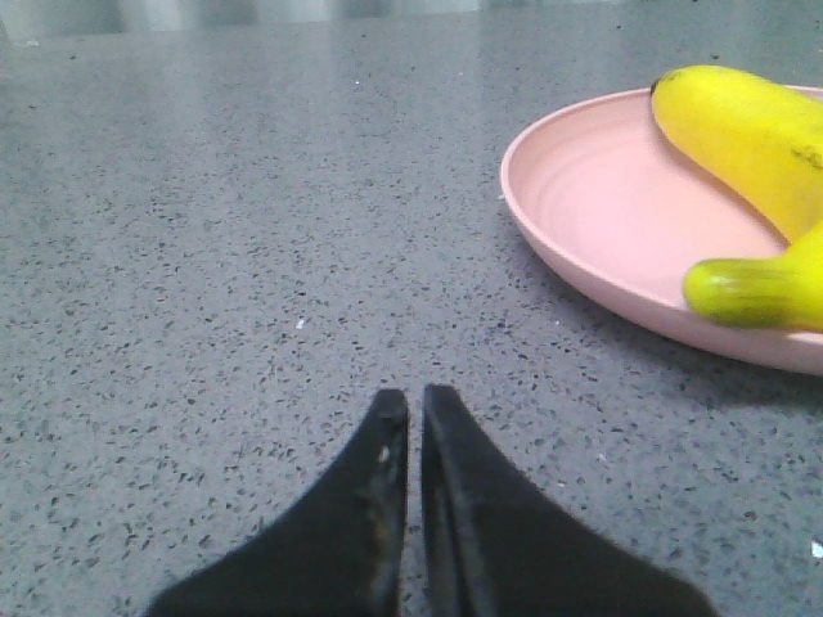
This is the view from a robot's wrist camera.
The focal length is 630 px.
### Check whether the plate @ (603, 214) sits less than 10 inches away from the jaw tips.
yes

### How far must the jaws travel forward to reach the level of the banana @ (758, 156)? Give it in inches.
5.3 inches

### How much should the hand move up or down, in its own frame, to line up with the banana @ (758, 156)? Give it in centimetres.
3.3 centimetres up

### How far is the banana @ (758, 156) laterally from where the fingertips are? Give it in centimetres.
12.8 centimetres right

